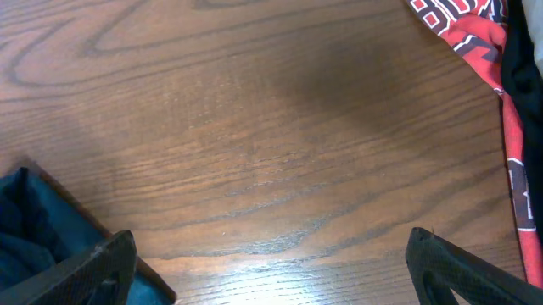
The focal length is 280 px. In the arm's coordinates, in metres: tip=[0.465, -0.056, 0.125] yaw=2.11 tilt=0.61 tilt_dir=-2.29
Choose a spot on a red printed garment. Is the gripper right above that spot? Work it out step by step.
Red printed garment: at (467, 21)
Going straight down, the gripper lands at: (304, 218)
Error right in the image ≈ 0.121 m
Error up in the image ≈ 0.143 m
Image right, in the arm's axes = (cos(yaw), sin(yaw)) = (cos(2.11), sin(2.11)) = (-0.513, 0.858)
Image up, in the arm's axes = (-sin(yaw), cos(yaw)) = (-0.858, -0.513)
Move = error right * image right + error up * image up = 0.121 * (-0.513, 0.858) + 0.143 * (-0.858, -0.513) = (-0.185, 0.030) m
Goal = tip + move = (0.465, -0.056) + (-0.185, 0.030) = (0.280, -0.026) m
Length of the move = sqrt((-0.185)^2 + 0.030^2) = 0.187 m
Lined up (within 0.02 m)? 0.187 >= 0.02, so no
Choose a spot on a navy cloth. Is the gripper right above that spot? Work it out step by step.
Navy cloth: at (47, 233)
Going straight down, the gripper lands at: (304, 218)
Error right in the image ≈ -0.256 m
Error up in the image ≈ -0.021 m
Image right, in the arm's axes = (cos(yaw), sin(yaw)) = (cos(2.11), sin(2.11)) = (-0.513, 0.858)
Image up, in the arm's axes = (-sin(yaw), cos(yaw)) = (-0.858, -0.513)
Move = error right * image right + error up * image up = -0.256 * (-0.513, 0.858) + (-0.021) * (-0.858, -0.513) = (0.149, -0.209) m
Goal = tip + move = (0.465, -0.056) + (0.149, -0.209) = (0.614, -0.265) m
Length of the move = sqrt(0.149^2 + (-0.209)^2) = 0.257 m
Lined up (within 0.02 m)? 0.257 >= 0.02, so no
